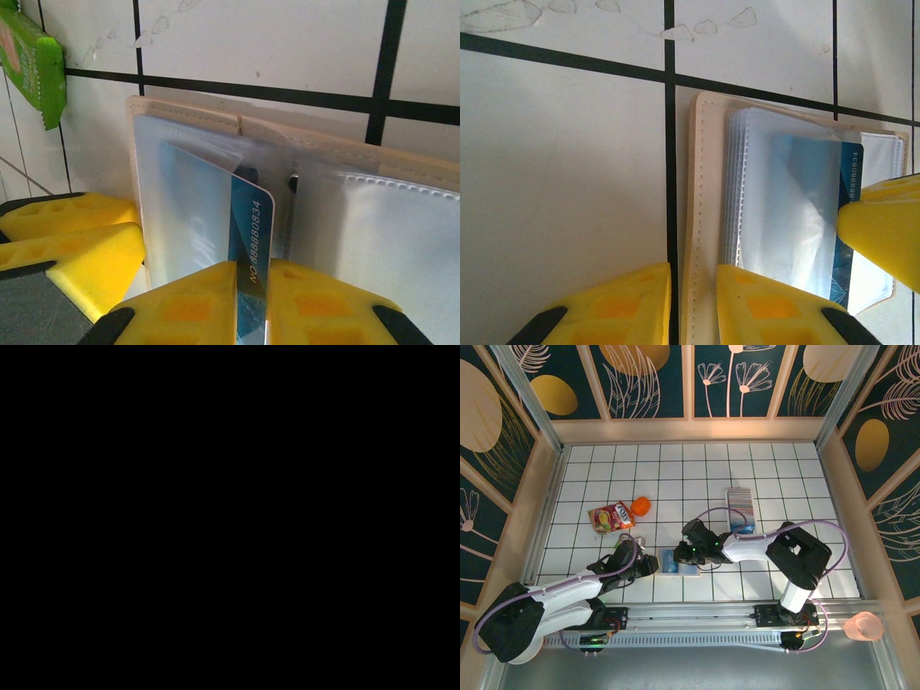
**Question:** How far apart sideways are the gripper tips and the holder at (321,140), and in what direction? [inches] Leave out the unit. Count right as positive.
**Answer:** 0.8

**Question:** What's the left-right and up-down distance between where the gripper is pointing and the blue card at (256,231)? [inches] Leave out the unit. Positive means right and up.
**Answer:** 0.0, 0.8

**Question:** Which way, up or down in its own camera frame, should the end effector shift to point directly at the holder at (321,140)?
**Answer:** up

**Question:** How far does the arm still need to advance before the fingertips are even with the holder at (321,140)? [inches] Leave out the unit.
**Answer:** 0.4

